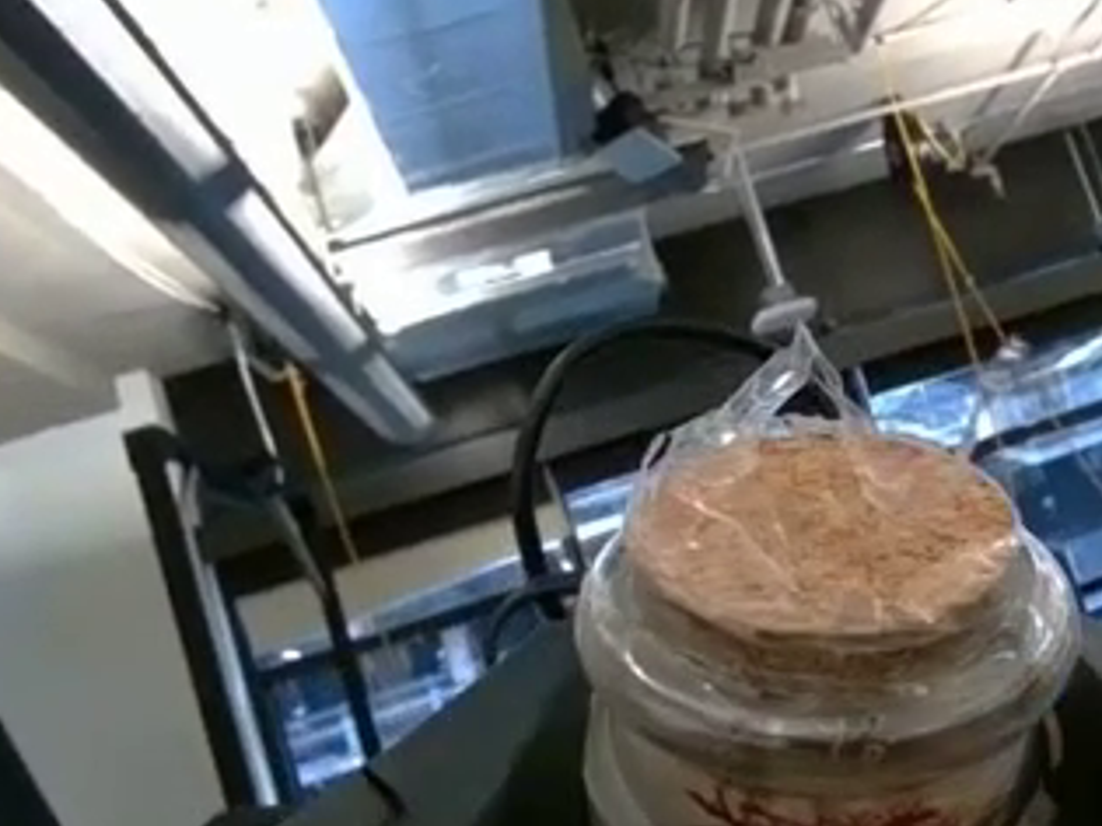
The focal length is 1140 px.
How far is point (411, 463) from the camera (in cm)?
480.5
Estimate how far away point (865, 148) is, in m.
4.728
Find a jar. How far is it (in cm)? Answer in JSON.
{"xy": [827, 631], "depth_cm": 7.7}
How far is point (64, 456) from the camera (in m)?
4.699
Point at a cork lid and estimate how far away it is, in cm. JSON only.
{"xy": [813, 537], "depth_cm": 8.8}
